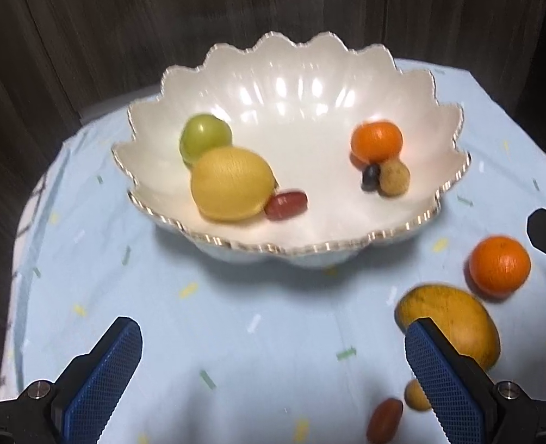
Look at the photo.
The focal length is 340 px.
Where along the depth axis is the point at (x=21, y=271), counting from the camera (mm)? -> That's 244 mm.
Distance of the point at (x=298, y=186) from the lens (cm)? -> 28.1 cm.
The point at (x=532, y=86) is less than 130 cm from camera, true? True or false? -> True.
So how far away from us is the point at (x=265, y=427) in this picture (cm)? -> The point at (x=265, y=427) sits about 17.1 cm away.
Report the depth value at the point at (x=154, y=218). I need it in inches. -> Roughly 7.8 in.
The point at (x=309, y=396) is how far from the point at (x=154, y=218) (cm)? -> 14.4 cm
